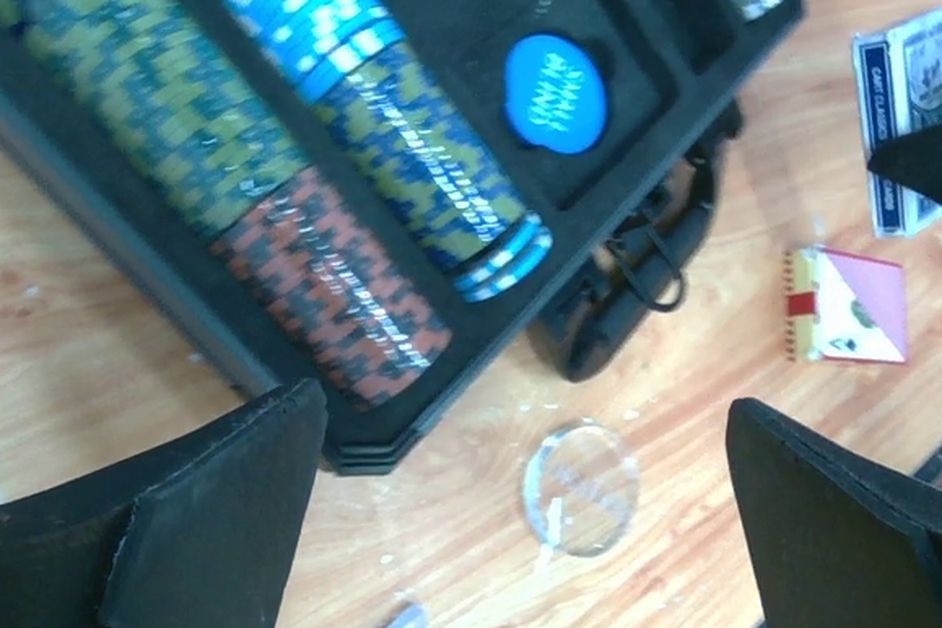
> Within 2cm, is the end effector aimed at the blue disc at x=555, y=85?
no
> please estimate depth for the blue disc at x=555, y=85
I need it in cm.
28.8cm
